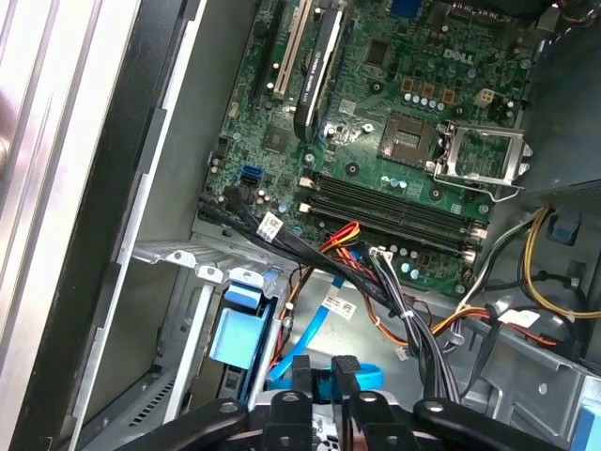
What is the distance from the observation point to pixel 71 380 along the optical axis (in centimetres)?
17.1

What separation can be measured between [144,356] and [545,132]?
1.190 feet

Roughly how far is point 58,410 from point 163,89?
6.17 inches

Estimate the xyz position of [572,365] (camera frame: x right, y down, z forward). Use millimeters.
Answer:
(139, 69, 187)

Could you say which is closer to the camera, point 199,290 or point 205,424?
point 205,424

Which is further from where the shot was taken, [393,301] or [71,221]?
[393,301]

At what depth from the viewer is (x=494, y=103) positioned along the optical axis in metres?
0.32

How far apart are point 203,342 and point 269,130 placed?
198mm

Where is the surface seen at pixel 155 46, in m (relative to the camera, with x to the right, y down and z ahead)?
(-0.066, -0.084, 0.170)

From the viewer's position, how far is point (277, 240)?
25.3cm

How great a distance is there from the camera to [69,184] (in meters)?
0.17

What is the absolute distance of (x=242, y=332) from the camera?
185mm

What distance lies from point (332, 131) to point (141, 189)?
188 millimetres

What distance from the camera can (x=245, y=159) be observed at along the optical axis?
1.065ft

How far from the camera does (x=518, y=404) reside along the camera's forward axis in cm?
21.4

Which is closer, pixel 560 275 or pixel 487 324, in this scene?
pixel 487 324

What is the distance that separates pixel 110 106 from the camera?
0.17 m

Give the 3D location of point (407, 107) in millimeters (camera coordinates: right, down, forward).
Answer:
(95, -106, 323)

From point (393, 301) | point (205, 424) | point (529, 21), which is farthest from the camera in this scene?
point (529, 21)

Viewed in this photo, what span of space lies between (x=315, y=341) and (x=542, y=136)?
252 millimetres

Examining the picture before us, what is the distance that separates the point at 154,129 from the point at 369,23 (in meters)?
0.24

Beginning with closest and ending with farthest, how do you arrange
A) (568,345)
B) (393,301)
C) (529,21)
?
(393,301), (529,21), (568,345)

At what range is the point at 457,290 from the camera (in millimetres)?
318
